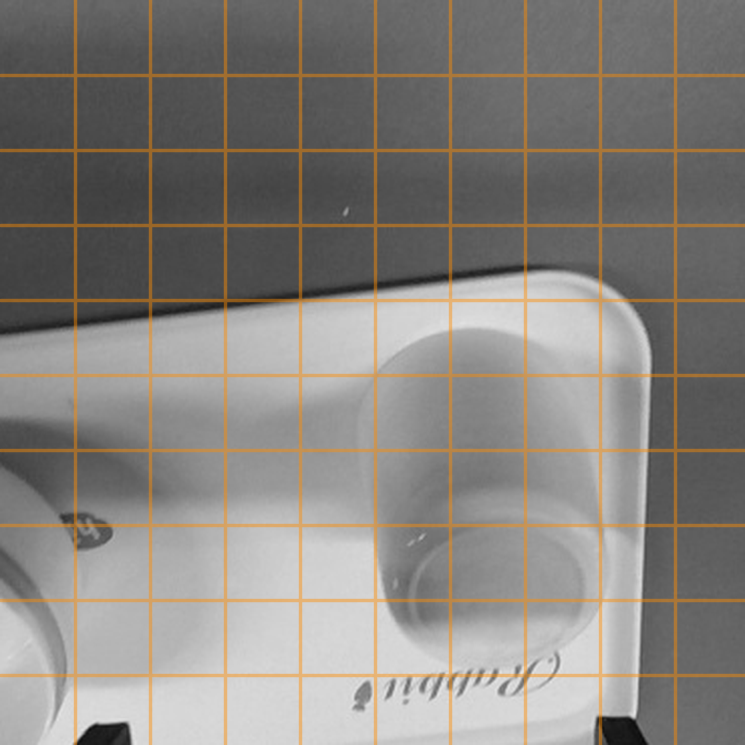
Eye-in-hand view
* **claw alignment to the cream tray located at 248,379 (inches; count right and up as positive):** -1.8, 2.9
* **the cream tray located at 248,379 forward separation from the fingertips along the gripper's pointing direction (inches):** 3.8
